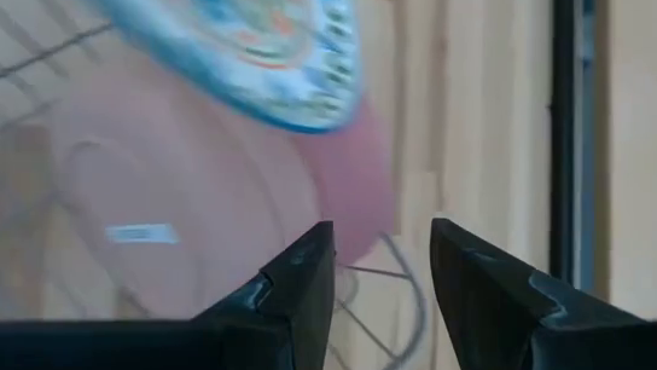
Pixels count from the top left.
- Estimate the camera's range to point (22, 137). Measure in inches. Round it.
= 12
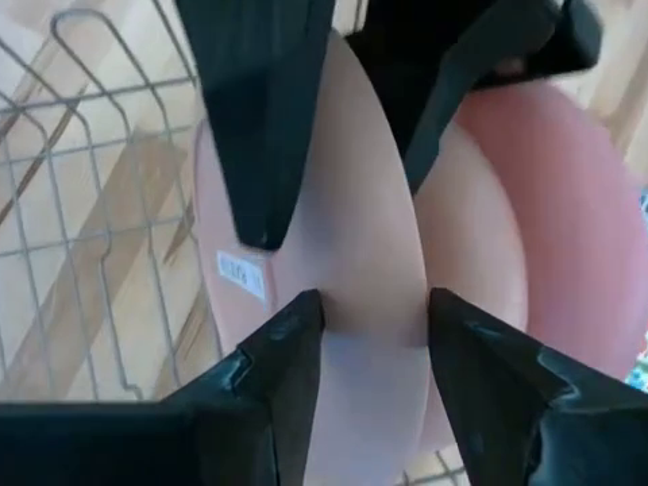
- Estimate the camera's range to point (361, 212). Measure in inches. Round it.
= 4
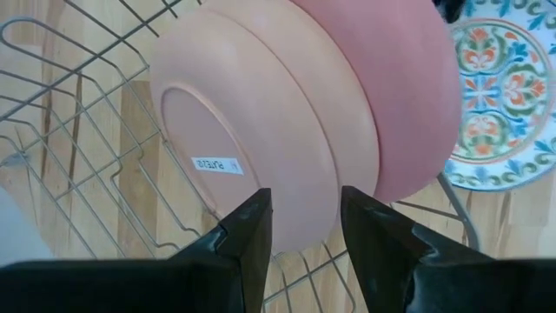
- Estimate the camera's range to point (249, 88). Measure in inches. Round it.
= 6
